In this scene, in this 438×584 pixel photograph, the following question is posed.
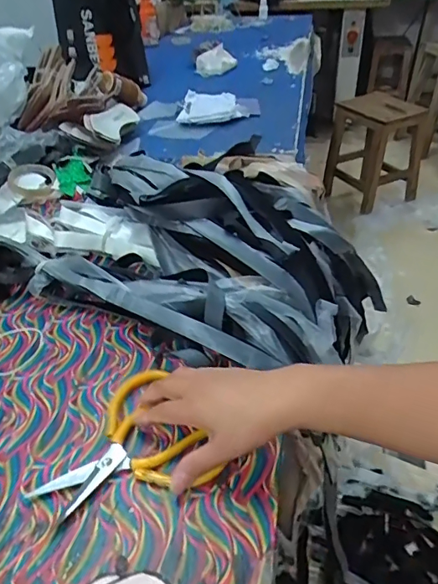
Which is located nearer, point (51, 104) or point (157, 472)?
point (157, 472)

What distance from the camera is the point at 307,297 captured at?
24.94 inches

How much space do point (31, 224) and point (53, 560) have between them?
54.8 centimetres

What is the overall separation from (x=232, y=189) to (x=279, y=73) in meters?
1.002

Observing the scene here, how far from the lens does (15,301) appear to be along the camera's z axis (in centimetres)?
67.2

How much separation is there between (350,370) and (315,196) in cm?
54.5

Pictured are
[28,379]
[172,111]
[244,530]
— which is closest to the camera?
[244,530]

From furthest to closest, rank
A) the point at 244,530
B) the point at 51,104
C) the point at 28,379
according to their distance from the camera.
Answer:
the point at 51,104 > the point at 28,379 > the point at 244,530

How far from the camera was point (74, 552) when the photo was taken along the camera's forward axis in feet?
1.319

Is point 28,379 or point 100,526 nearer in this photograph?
point 100,526

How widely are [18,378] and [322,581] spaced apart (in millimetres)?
784

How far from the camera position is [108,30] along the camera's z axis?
4.486 feet

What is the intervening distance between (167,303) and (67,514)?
0.828ft

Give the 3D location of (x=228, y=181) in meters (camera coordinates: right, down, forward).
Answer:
(0.014, -0.168, 0.707)

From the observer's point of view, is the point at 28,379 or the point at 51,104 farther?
the point at 51,104

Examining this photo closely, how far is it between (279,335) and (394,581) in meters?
0.729

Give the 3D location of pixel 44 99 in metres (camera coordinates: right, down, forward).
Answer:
(-0.402, -0.444, 1.063)

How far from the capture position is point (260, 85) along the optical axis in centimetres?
142.5

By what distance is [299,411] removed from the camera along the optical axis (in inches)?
15.66

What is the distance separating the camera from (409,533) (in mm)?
1061

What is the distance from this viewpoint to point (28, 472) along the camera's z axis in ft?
1.516

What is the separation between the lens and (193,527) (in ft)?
1.356

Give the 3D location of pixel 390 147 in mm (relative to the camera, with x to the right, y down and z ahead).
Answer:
(968, -817, 2623)
